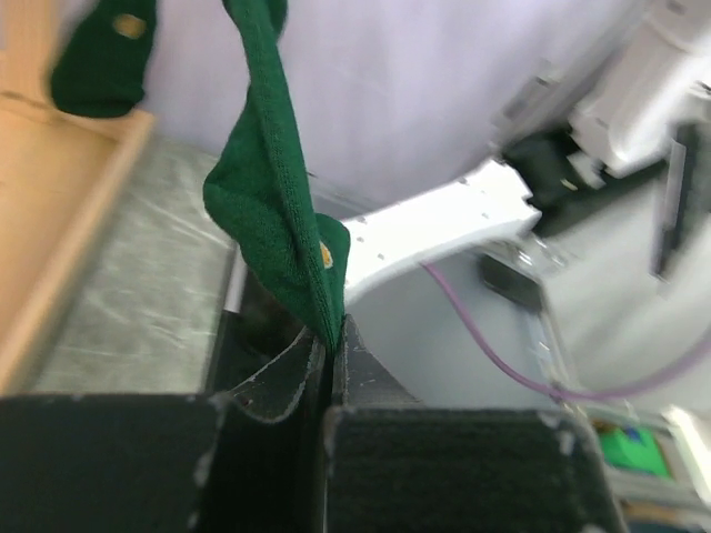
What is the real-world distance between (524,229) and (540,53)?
28.3cm

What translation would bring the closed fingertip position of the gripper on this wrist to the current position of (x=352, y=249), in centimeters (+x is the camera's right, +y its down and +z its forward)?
(0.5, -3.5, 22.2)

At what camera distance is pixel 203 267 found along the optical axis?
0.490 metres

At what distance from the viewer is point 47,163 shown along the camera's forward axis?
45.7cm

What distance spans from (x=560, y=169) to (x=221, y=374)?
0.374 m

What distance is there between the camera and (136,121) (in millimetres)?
500

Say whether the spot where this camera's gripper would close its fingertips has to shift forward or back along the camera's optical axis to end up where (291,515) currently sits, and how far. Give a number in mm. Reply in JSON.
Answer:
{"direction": "back", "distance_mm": 83}

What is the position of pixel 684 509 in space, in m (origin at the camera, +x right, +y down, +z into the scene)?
(0.509, 0.369, 0.663)

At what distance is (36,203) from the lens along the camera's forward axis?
426 millimetres

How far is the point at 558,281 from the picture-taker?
102.2 cm

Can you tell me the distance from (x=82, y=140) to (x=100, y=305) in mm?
215

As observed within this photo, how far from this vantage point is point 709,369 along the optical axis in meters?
1.252

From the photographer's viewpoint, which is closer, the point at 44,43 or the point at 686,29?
the point at 686,29

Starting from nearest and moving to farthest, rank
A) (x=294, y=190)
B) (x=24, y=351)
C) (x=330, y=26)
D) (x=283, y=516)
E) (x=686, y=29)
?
1. (x=283, y=516)
2. (x=294, y=190)
3. (x=686, y=29)
4. (x=24, y=351)
5. (x=330, y=26)

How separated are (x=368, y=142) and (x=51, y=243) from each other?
0.413 meters

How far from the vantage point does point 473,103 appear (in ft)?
1.945

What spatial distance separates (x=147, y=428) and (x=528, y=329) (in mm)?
785

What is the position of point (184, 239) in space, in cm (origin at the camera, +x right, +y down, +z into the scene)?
(-19.4, -3.5, 49.9)

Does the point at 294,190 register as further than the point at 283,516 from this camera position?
Yes

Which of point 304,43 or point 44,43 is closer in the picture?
point 44,43

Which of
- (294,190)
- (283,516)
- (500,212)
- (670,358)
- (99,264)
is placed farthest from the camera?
(670,358)

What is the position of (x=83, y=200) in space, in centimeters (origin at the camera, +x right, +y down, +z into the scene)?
(-28.5, -7.3, 45.4)

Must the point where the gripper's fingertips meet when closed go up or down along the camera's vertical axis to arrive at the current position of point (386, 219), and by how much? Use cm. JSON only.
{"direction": "up", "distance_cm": 6.2}

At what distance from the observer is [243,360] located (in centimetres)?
44.3

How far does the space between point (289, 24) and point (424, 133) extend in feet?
0.765

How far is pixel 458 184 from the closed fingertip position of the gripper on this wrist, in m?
0.286

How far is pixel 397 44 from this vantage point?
527 millimetres
